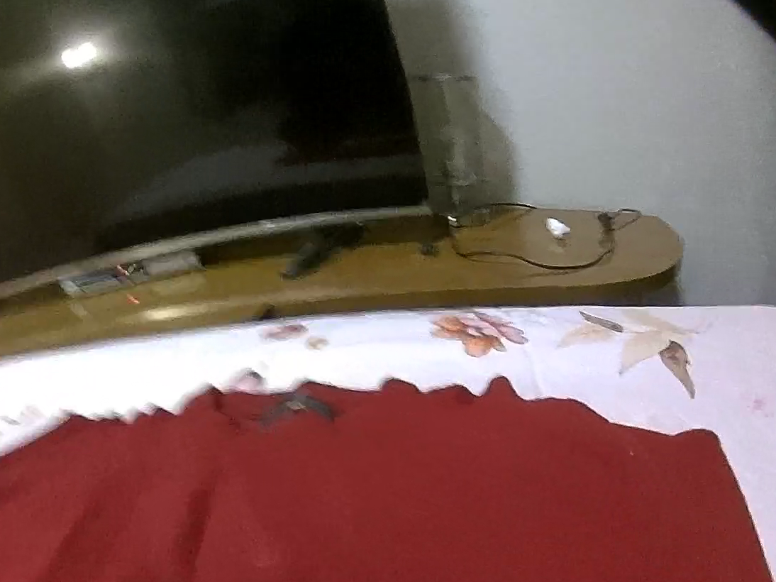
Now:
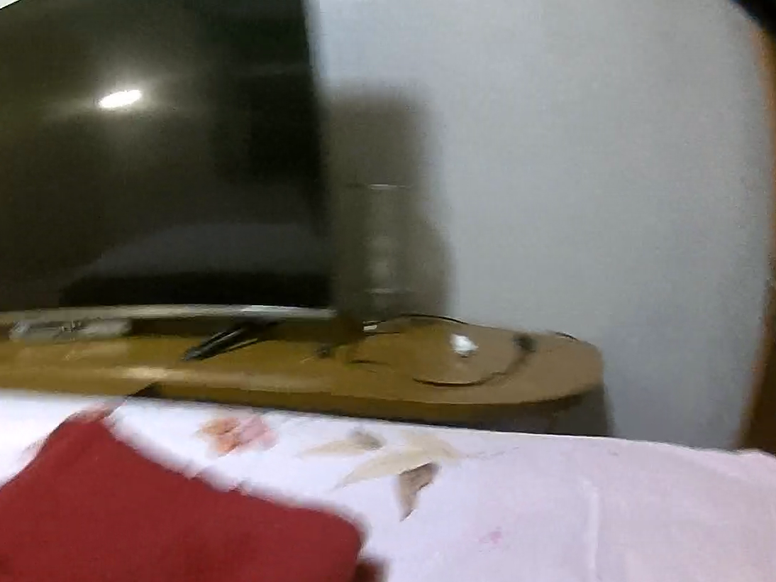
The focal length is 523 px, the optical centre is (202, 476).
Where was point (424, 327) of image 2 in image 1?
[504, 215]
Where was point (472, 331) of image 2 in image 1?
[552, 214]
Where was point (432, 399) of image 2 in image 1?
[561, 284]
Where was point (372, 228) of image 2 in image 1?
[442, 119]
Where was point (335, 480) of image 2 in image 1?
[613, 370]
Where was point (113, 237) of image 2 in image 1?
[167, 161]
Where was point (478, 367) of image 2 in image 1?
[580, 248]
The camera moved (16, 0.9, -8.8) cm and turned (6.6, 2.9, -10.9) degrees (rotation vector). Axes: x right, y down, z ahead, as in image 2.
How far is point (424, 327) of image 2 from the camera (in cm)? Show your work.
Match in image 1: (504, 215)
Lens distortion: too large to triangulate
Depth by eye ≈ 91.8 cm
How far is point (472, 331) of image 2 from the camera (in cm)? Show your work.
Match in image 1: (552, 214)
Lens distortion: too large to triangulate
Depth by eye ≈ 87.9 cm
